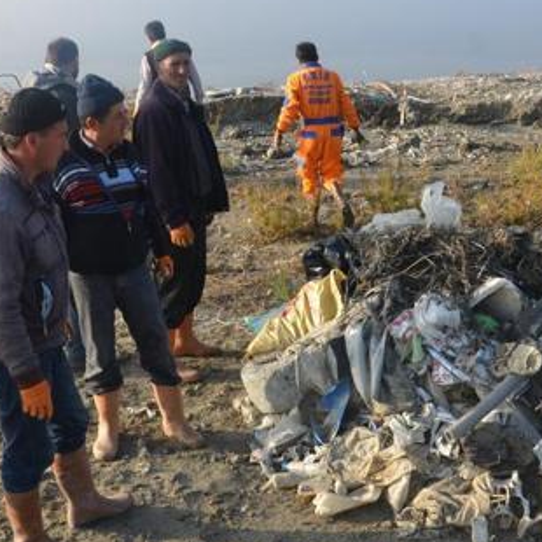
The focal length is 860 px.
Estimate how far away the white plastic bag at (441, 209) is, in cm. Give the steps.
Endpoints: (441, 181), (441, 230)
True size: about 27.0 cm
Size in pixels = 230 - 181 = 49 px
Distance = focal length * true size / size in pixels = 860 * 27.0 / 49 = 473.9 cm
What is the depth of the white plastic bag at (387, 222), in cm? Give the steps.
Endpoints: (360, 227), (422, 218)
True size: about 35.5 cm
Size in pixels = sqrt((422 - 360)^2 + (227 - 218)^2) = 63 px
Distance = focal length * true size / size in pixels = 860 * 35.5 / 63 = 484.6 cm
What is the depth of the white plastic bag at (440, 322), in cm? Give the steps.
Endpoints: (437, 293), (437, 346)
True size: about 25.0 cm
Size in pixels = 346 - 293 = 53 px
Distance = focal length * true size / size in pixels = 860 * 25.0 / 53 = 405.7 cm
